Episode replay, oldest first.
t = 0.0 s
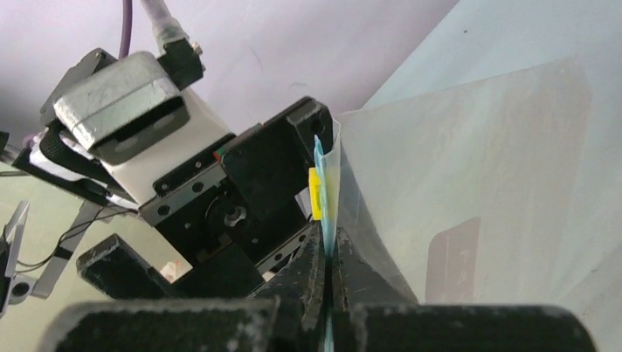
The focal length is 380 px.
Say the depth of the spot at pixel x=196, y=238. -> 21.2 centimetres
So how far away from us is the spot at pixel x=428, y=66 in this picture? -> 66.9 centimetres
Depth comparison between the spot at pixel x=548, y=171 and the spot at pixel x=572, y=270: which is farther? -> The spot at pixel x=548, y=171
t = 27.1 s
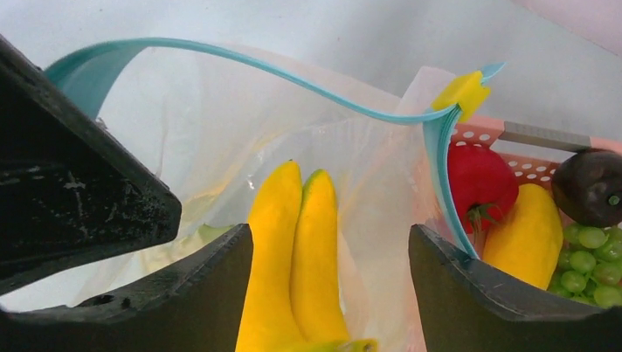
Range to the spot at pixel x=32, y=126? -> 6.9 centimetres
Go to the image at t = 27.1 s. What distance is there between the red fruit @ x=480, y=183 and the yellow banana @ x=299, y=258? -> 17.1 centimetres
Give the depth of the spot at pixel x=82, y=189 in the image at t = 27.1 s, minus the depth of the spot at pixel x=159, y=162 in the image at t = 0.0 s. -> -10.9 centimetres
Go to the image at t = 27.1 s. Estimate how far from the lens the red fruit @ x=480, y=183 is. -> 30.4 centimetres
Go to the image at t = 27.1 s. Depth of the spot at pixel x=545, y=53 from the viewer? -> 46.8 centimetres
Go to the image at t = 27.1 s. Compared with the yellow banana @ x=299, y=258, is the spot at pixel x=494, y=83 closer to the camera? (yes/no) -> No
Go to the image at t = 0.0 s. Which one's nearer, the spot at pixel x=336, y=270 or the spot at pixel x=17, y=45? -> The spot at pixel x=336, y=270
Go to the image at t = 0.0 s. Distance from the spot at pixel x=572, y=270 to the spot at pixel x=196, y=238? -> 33.7 centimetres
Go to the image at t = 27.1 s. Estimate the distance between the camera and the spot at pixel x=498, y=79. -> 44.4 centimetres
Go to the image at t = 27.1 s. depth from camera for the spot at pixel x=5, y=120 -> 6.6 centimetres
